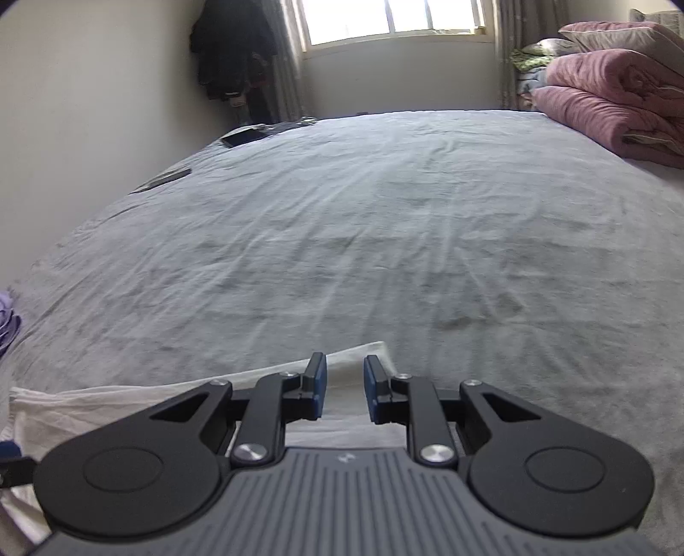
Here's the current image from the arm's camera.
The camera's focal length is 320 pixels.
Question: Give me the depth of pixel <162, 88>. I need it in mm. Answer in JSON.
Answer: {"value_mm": 1544}

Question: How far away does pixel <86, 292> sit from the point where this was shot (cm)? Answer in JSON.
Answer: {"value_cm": 36}

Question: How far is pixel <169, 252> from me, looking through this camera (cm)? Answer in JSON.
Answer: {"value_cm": 40}

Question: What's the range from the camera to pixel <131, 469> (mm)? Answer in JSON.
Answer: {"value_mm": 43}

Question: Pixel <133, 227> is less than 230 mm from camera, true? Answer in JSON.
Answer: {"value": false}

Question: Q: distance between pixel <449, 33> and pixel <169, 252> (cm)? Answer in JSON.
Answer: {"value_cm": 238}

